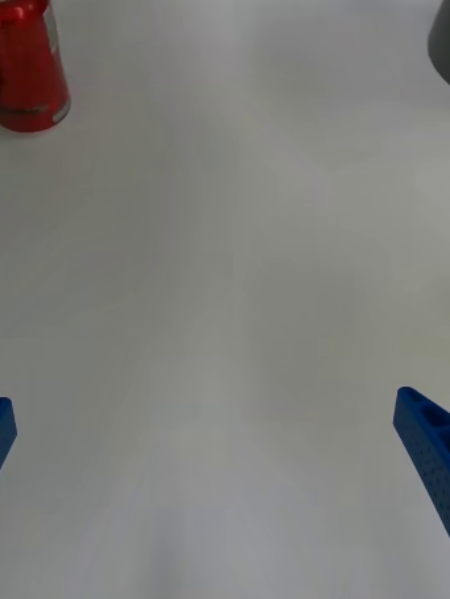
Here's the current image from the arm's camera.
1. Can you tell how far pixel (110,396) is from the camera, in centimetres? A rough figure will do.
Depth: 34 centimetres.
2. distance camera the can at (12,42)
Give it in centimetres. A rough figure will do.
The depth is 34 centimetres.
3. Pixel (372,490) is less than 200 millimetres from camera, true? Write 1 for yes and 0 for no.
0
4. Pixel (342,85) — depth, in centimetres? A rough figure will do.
It's about 50 centimetres away.
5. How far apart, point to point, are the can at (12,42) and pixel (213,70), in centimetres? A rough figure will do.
20 centimetres or so.
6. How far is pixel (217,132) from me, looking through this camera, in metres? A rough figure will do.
0.45 metres, roughly.
